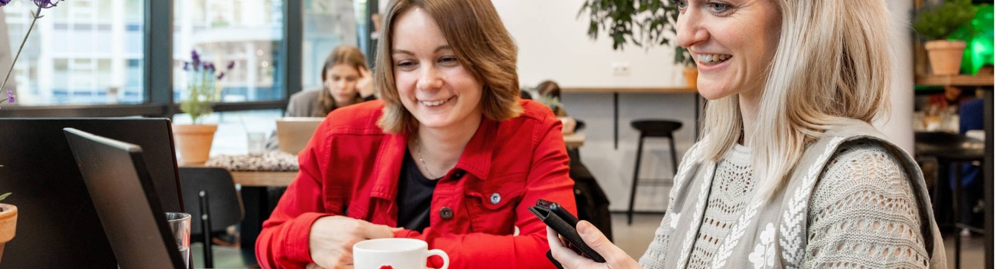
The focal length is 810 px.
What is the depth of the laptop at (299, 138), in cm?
296.3
